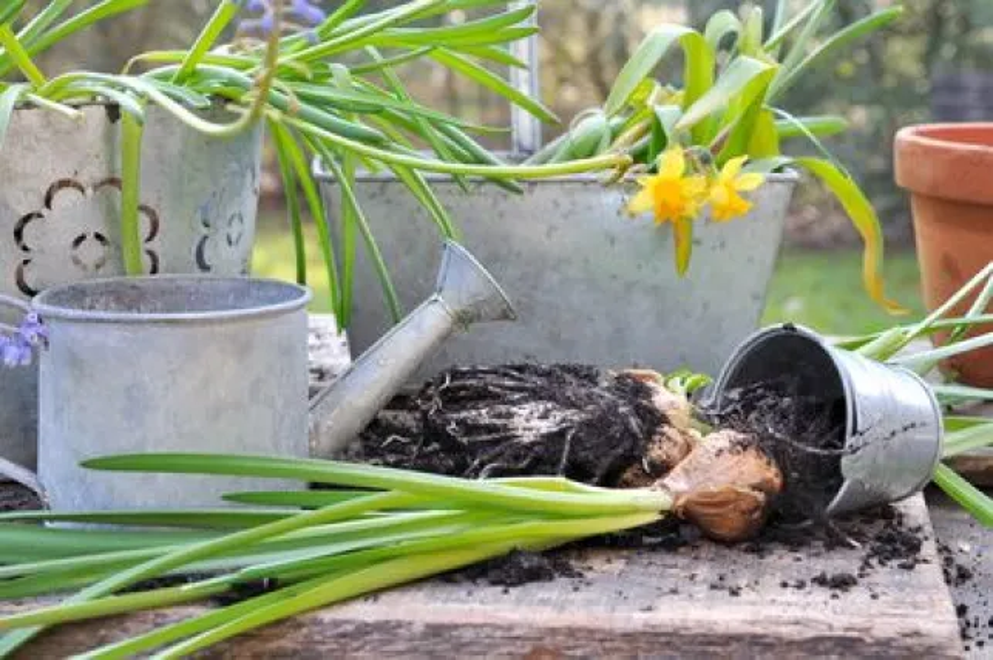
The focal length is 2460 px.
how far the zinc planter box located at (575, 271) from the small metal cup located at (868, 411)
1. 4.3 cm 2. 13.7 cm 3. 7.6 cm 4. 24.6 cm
4.
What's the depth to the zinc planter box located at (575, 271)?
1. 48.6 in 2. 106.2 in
1.
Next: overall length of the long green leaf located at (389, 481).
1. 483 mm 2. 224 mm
2.
